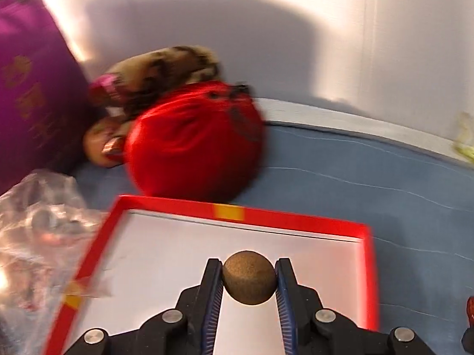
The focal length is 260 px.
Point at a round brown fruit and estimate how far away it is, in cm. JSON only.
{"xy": [249, 277], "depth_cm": 10.7}
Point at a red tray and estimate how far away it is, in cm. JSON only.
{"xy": [368, 260], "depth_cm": 21.2}
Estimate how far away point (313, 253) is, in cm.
24.1
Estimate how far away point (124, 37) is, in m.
0.404
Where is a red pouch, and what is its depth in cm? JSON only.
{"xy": [193, 145], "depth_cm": 25.7}
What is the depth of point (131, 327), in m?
0.198
